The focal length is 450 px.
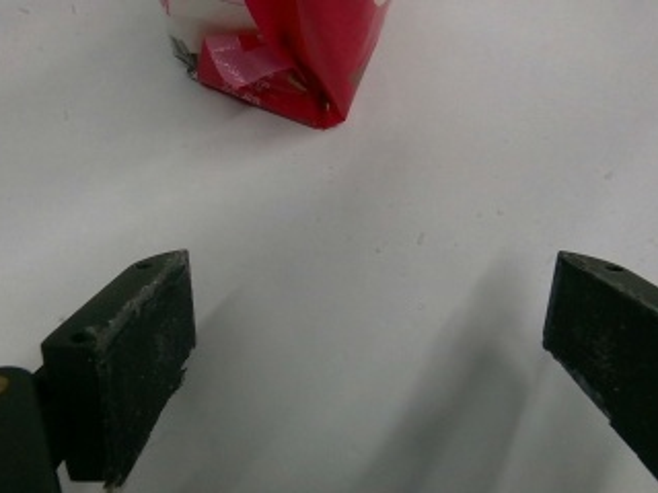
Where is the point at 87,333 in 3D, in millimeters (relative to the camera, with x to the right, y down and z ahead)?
(-34, 12, 62)

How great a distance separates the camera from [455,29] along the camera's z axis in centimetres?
16.9

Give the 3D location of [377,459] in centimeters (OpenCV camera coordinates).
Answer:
(1.0, 4.5, 9.4)

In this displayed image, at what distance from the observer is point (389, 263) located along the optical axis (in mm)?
117

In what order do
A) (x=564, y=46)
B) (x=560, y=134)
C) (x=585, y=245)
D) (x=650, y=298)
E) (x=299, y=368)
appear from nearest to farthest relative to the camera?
1. (x=650, y=298)
2. (x=299, y=368)
3. (x=585, y=245)
4. (x=560, y=134)
5. (x=564, y=46)

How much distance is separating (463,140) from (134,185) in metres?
0.100

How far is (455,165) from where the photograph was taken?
136mm

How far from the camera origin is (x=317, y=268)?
115mm

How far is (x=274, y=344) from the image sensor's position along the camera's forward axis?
10.5 centimetres

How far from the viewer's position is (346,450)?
0.095 m

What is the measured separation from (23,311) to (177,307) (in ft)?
0.162

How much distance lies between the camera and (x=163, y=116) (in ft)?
0.450

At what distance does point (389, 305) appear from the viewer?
112 millimetres

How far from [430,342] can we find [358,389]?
0.069ft

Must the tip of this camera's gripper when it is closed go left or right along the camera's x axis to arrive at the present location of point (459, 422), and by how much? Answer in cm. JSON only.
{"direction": "right", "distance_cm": 1.8}

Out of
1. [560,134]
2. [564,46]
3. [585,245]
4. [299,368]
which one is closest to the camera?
[299,368]

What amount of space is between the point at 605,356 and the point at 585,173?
0.081m

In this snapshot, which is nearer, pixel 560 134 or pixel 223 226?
pixel 223 226

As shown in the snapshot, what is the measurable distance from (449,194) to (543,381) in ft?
0.183

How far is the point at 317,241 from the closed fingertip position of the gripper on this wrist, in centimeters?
1.7

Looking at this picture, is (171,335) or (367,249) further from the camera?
(367,249)

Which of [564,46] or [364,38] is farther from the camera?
[564,46]

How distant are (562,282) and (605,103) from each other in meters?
0.103

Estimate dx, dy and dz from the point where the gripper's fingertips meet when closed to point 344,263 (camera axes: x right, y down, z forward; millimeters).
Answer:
(-7, -2, 4)

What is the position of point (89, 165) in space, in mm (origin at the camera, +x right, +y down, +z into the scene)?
(-68, -23, 126)

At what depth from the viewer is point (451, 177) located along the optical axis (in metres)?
0.133

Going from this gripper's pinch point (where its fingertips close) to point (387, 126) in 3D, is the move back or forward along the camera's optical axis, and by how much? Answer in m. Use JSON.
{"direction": "forward", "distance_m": 0.029}
